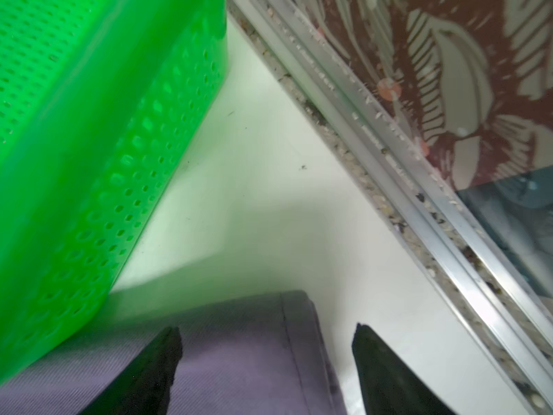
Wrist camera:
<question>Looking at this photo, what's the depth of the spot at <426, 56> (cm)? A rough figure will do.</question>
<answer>13</answer>
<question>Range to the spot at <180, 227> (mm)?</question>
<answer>137</answer>
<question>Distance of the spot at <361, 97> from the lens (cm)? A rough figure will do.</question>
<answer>20</answer>
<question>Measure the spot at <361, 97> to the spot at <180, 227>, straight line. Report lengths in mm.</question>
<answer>172</answer>
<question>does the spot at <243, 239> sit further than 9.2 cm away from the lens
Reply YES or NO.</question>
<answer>YES.</answer>
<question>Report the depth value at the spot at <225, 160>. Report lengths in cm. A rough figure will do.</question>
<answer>14</answer>
